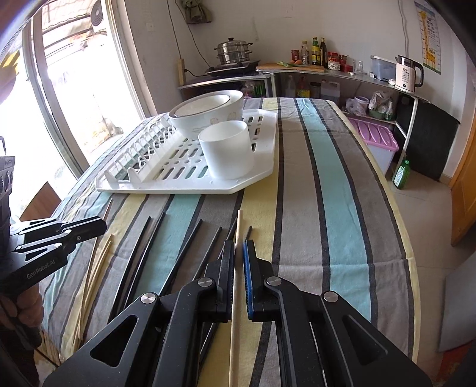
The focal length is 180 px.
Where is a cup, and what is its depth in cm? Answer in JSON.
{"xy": [227, 152], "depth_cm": 21.7}
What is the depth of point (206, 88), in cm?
121.3
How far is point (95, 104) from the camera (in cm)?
216.9
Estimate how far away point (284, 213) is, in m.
0.207
